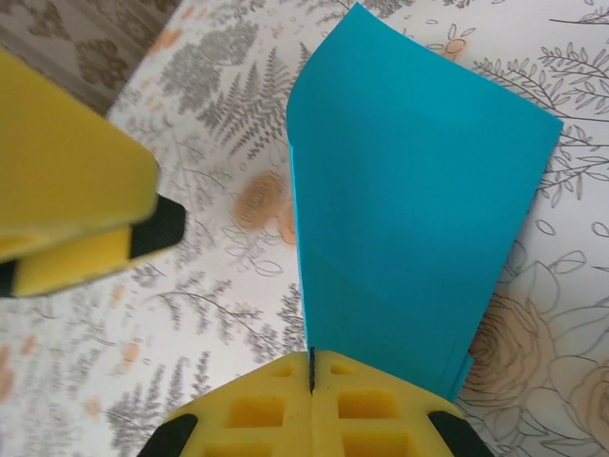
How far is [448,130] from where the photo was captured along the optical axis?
5.31 inches

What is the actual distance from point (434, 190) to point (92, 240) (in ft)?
0.403

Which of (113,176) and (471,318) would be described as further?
(471,318)

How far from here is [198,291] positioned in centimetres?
22.6

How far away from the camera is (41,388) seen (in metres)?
0.289

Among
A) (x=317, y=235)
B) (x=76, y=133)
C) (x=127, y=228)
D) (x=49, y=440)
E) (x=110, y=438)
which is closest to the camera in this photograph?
(x=76, y=133)

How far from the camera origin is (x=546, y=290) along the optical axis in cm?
12.3

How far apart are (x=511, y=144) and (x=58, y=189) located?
0.141 m

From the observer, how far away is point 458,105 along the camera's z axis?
0.456 ft

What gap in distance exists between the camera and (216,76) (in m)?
0.334

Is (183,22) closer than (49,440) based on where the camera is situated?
No

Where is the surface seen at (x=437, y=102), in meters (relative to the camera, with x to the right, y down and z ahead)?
(0.048, -0.047, 0.138)

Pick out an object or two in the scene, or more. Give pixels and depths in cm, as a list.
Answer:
- sheet (409,190): 12.6 cm

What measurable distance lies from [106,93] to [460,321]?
598mm

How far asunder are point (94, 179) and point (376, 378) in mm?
68

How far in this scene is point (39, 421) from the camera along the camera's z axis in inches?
10.70

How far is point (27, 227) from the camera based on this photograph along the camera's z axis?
6.2cm

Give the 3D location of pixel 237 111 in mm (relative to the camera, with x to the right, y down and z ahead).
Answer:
(-54, -90, 286)
